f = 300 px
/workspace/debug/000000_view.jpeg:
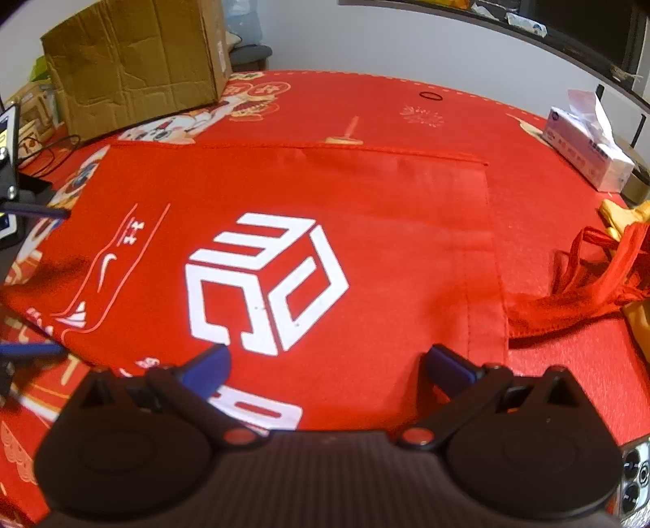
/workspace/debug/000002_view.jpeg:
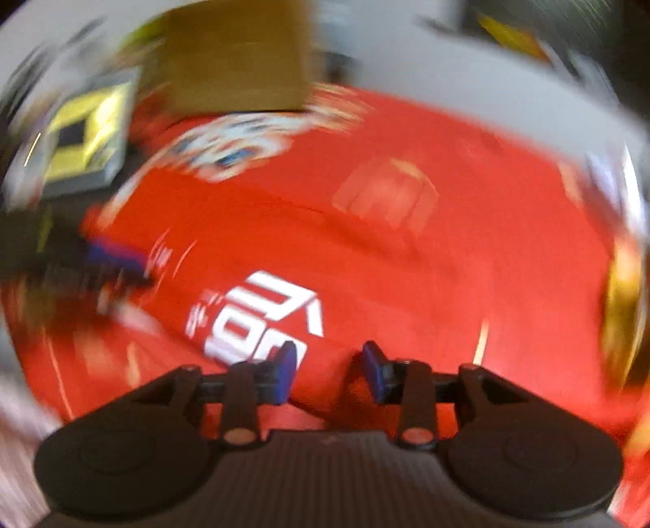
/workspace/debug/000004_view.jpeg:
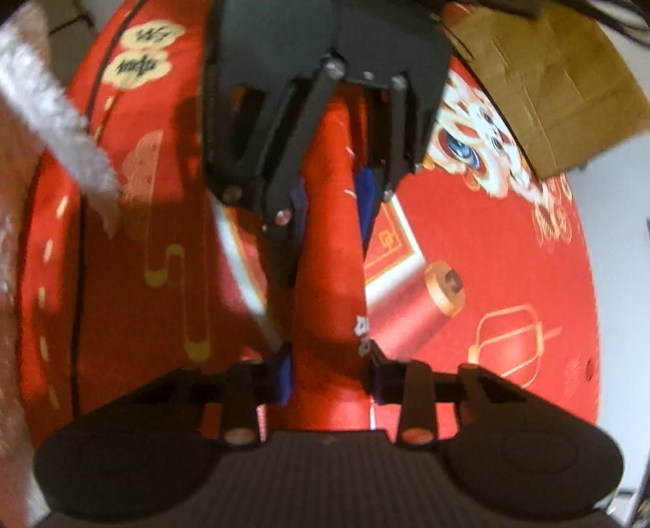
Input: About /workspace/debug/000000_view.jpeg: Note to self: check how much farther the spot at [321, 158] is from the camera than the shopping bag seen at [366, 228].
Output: 4.3 centimetres, approximately.
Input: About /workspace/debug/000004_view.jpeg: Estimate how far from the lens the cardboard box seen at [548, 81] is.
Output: Estimated at 26.3 centimetres.
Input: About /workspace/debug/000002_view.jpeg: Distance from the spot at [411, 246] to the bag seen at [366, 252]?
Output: 4.5 centimetres or so.
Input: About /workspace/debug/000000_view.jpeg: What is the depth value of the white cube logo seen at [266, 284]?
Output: Depth: 18.1 centimetres.
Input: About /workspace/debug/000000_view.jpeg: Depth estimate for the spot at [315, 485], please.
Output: I'd estimate 4.4 centimetres.
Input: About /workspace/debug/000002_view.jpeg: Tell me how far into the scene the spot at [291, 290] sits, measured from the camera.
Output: Somewhere near 22.1 centimetres.
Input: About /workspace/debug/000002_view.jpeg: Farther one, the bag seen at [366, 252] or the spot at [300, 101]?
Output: It's the spot at [300, 101].
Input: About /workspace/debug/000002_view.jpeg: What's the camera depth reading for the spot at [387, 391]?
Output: 9.7 centimetres from the camera.
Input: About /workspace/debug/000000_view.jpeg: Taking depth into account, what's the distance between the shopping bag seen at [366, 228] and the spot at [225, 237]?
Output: It's about 10.0 centimetres.
